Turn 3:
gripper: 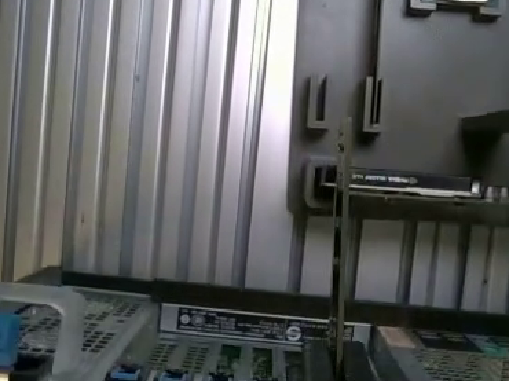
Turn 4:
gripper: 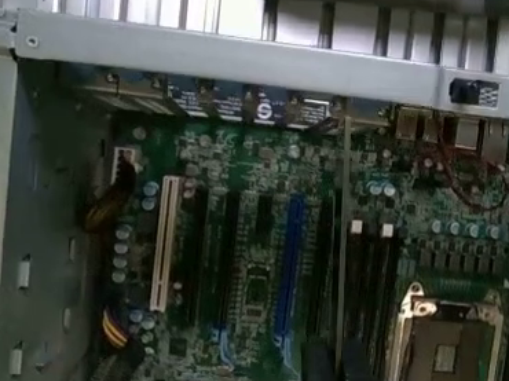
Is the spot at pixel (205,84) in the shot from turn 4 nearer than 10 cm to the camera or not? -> no
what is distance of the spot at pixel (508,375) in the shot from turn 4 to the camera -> I'd say 37.3 cm.
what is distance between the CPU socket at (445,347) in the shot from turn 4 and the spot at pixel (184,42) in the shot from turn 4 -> It comes to 28.3 cm.
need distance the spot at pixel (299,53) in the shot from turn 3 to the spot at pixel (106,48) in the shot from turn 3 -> Looks like 13.1 cm.
